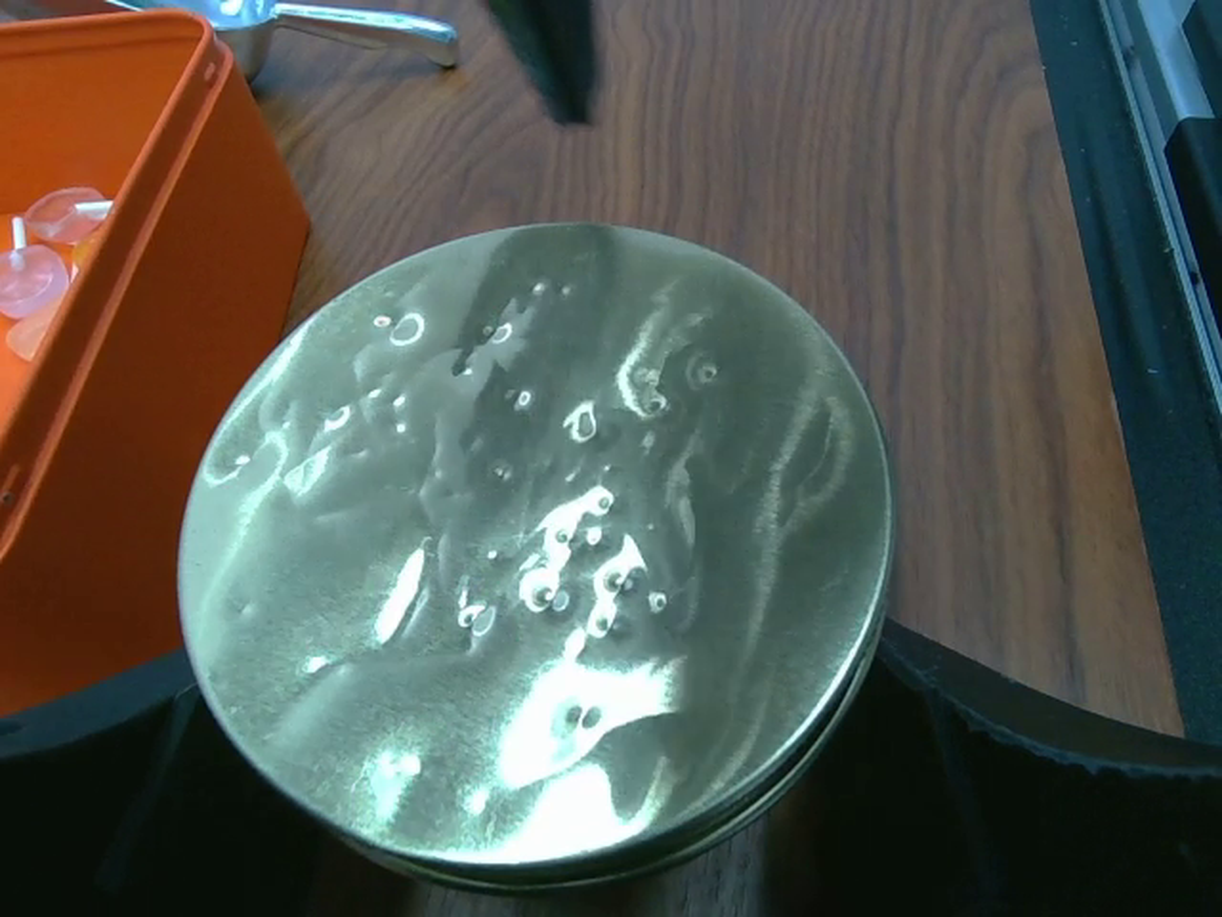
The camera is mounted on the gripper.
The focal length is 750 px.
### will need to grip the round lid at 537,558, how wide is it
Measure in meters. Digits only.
0.078

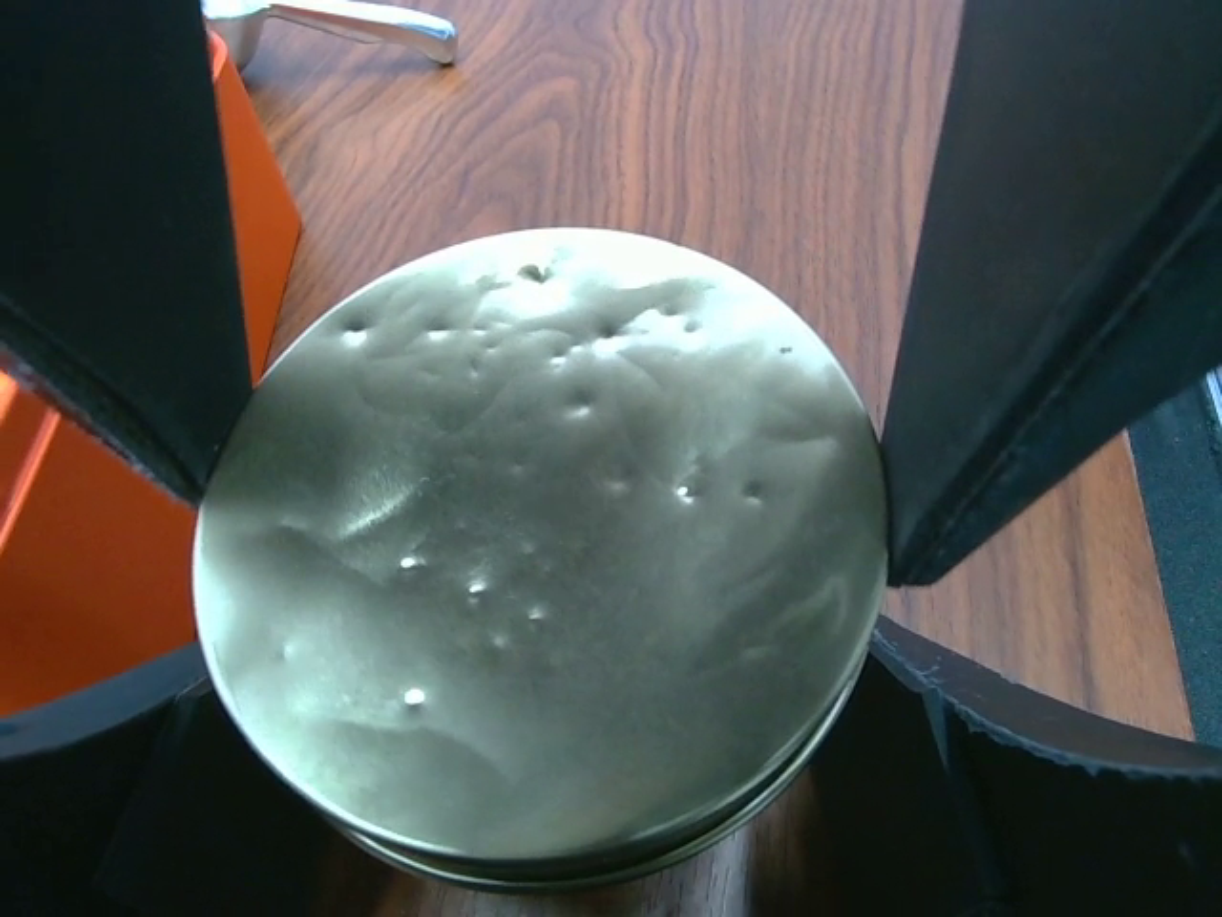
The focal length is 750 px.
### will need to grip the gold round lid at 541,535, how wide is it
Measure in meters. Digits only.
0.076

